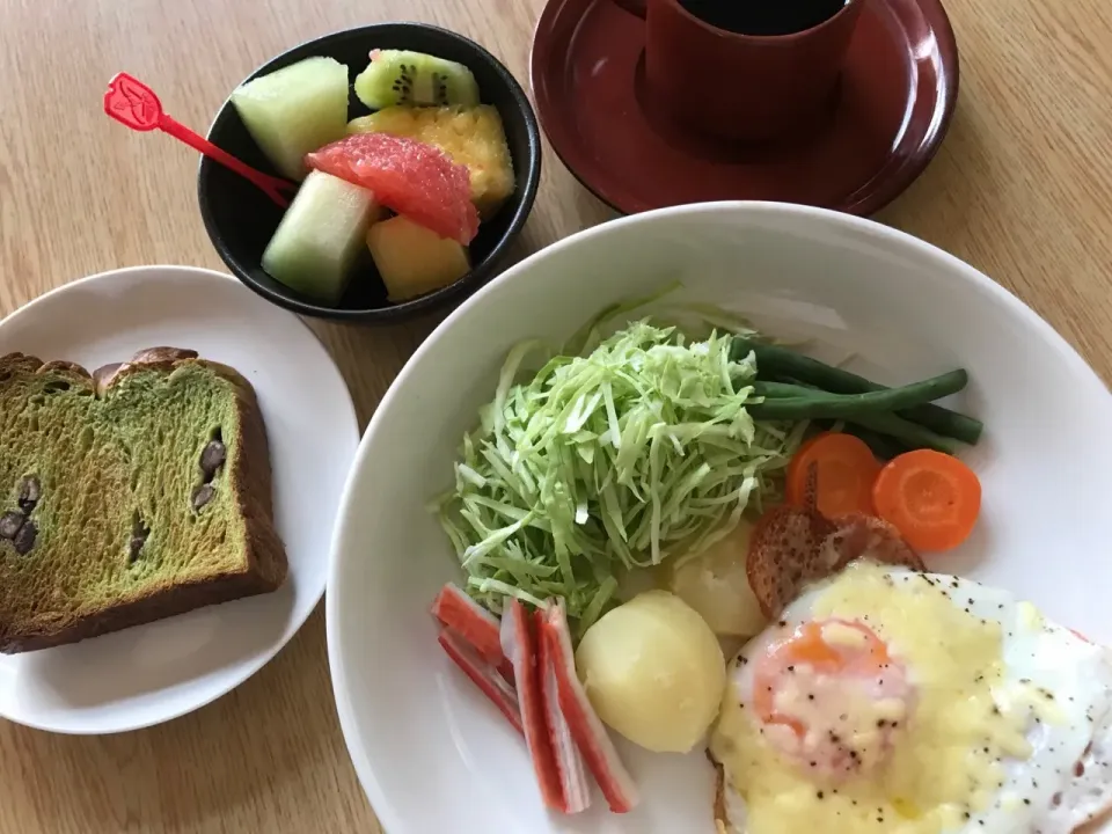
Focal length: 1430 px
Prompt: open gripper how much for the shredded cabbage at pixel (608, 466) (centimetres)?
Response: About 10.3 centimetres

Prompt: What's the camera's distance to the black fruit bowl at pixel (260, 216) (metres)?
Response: About 0.462 metres

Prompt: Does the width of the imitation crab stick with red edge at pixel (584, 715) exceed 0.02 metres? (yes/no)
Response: No

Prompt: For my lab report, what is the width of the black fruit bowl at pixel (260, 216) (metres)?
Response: About 0.109 metres

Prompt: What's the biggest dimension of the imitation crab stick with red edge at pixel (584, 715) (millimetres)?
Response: About 63 millimetres

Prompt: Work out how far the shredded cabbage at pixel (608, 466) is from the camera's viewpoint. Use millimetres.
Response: About 429 millimetres

